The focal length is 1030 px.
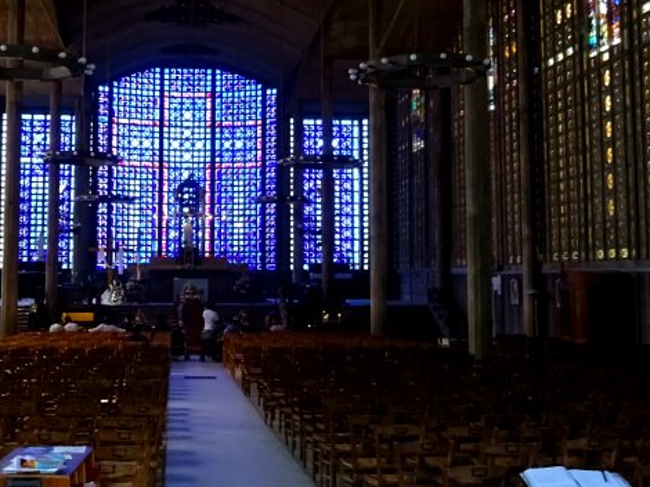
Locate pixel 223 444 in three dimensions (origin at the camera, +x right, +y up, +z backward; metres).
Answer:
(-1.31, -2.57, -13.29)

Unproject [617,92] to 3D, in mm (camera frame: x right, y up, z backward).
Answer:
(6563, 3424, -23354)

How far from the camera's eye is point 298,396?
12476 millimetres

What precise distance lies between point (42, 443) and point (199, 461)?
477 cm

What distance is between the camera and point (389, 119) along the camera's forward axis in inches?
1658

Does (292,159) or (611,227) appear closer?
(611,227)

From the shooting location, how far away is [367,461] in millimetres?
8496

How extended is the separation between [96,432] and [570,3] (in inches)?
835

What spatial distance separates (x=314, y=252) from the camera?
162 ft

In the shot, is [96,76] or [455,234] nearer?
[455,234]

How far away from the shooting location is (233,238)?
5126 cm

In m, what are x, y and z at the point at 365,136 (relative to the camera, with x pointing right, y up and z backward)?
(1.92, 5.12, -48.79)

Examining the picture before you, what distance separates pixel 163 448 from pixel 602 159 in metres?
16.0

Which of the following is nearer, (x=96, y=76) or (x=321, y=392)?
(x=321, y=392)

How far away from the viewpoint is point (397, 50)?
35665 millimetres

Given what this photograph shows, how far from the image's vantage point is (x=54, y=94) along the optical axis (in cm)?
3505

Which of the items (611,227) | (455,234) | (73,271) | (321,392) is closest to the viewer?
(321,392)

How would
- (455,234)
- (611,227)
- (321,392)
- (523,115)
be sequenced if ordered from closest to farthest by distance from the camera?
1. (321,392)
2. (611,227)
3. (523,115)
4. (455,234)

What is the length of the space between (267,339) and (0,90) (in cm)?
2326

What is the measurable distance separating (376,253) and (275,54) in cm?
1746

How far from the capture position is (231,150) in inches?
2022

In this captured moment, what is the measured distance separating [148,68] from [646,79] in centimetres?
3293

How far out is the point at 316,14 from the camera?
36886mm
